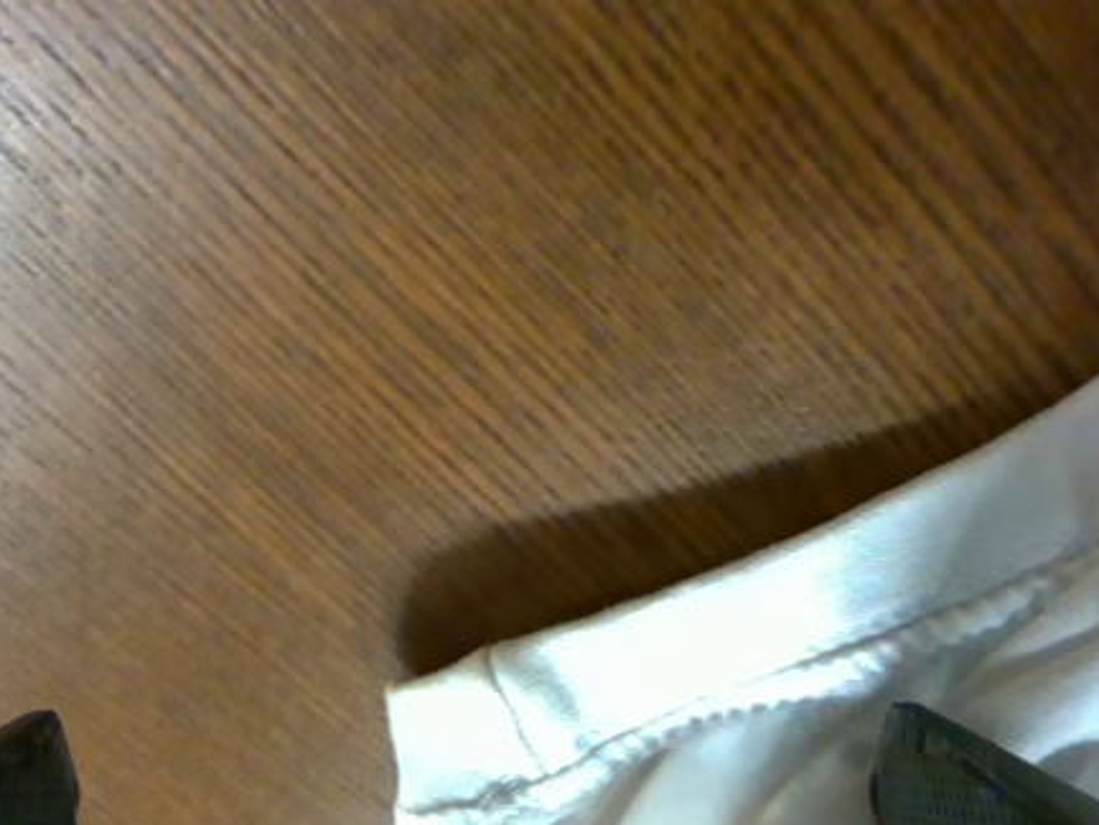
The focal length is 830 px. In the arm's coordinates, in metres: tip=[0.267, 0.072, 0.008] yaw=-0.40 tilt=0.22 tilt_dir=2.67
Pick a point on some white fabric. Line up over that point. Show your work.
White fabric: at (1046, 594)
Going straight down, the gripper lands at: (497, 674)
Offset right in the image ~ 0.059 m
Offset up in the image ~ 0.022 m
Image right, in the arm's axes = (cos(yaw), sin(yaw)) = (cos(-0.40), sin(-0.40)) = (0.921, -0.389)
Image up, in the arm's axes = (-sin(yaw), cos(yaw)) = (0.389, 0.921)
Move = offset right * image right + offset up * image up = 0.059 * (0.921, -0.389) + 0.022 * (0.389, 0.921) = (0.063, -0.003) m
Goal = tip + move = (0.267, 0.072) + (0.063, -0.003) = (0.330, 0.069) m
Length of the move = sqrt(0.063**2 + (-0.003)**2) = 0.063 m
Lined up already (within 0.02 m)? 0.063 >= 0.02, so no
